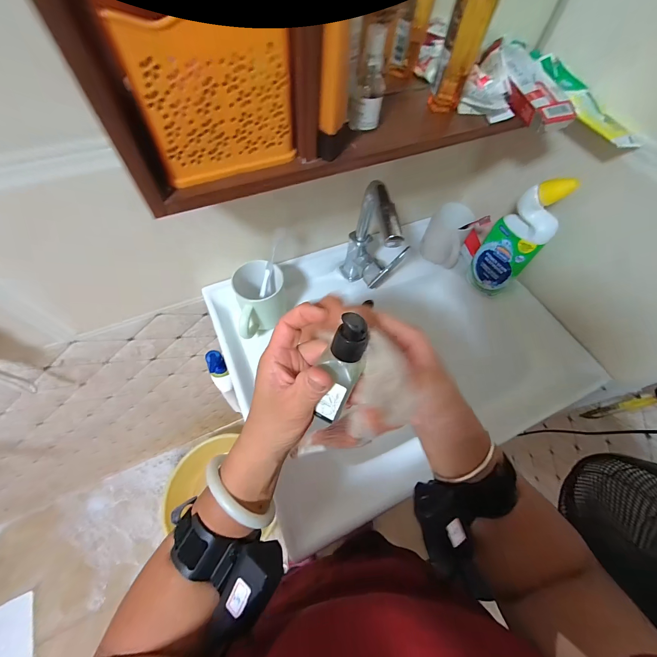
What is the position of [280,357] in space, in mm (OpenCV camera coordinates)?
(-38, 23, 230)

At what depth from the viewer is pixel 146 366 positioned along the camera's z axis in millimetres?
698

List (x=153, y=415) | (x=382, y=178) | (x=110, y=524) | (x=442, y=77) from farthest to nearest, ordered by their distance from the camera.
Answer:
(x=110, y=524), (x=153, y=415), (x=382, y=178), (x=442, y=77)

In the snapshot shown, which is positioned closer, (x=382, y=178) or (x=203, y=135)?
(x=203, y=135)

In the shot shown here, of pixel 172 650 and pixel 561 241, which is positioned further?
pixel 561 241

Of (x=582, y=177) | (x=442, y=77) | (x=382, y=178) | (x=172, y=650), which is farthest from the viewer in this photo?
(x=382, y=178)

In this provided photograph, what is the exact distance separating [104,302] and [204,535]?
0.473 metres

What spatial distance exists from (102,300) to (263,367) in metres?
0.465

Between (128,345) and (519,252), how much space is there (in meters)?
0.753

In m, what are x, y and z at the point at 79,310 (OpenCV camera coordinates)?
(-0.424, -0.031, 0.502)

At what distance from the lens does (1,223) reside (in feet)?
1.245

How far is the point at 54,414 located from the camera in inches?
27.48

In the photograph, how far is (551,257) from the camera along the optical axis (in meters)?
0.514

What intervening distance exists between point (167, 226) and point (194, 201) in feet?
0.999

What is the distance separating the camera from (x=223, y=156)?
0.282m

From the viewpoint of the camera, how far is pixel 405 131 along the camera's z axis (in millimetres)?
362

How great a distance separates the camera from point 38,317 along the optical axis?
465 mm

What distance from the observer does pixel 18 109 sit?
37.2 cm

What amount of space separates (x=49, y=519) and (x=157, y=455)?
52.0 cm

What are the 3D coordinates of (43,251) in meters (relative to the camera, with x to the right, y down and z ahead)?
(-0.413, -0.111, 0.427)

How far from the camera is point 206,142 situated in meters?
0.265

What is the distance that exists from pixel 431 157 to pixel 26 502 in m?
1.754

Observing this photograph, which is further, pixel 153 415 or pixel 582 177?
pixel 153 415
